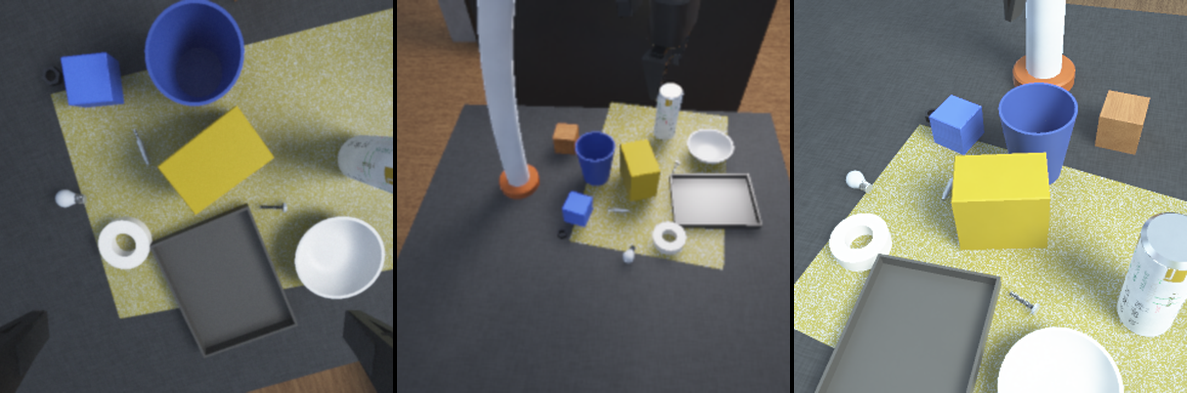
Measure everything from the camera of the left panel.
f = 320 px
Tell me how far into the scene the bolt seen at (275, 207) sits, measured from the camera.
(A) 19.1 centimetres (B) 39.2 centimetres (C) 9.4 centimetres (D) 4.6 centimetres
=> (B)
Tell me how far into the scene point (165, 168) sits, measured from the camera.
(A) 30.6 centimetres (B) 52.9 centimetres
=> (A)
Tell me how far into the scene the plug seen at (142, 149) sits, measured from the camera.
(A) 38.5 centimetres (B) 56.1 centimetres (C) 26.4 centimetres (D) 81.8 centimetres
=> (A)
Tell me how far into the scene the block seen at (215, 161) sits, measured from the camera.
(A) 93.5 centimetres (B) 53.1 centimetres (C) 30.2 centimetres
=> (C)
Tell me how far into the scene point (64, 380) sits, measured from the camera.
(A) 33.1 centimetres (B) 47.2 centimetres
=> (B)
Tell me how far into the scene the tray seen at (224, 281) sits, measured from the camera.
(A) 42.2 centimetres (B) 19.4 centimetres (C) 91.8 centimetres (D) 8.9 centimetres
=> (A)
Tell me how far into the scene point (43, 58) sits, measured from the camera.
(A) 81.1 centimetres (B) 8.0 centimetres (C) 17.3 centimetres (D) 37.5 centimetres
=> (D)
Work out how much farther point (124, 239) lies from the camera than the cup seen at (194, 52) does.
(A) 20.7 centimetres (B) 39.2 centimetres (C) 5.8 centimetres (D) 10.9 centimetres
=> (C)
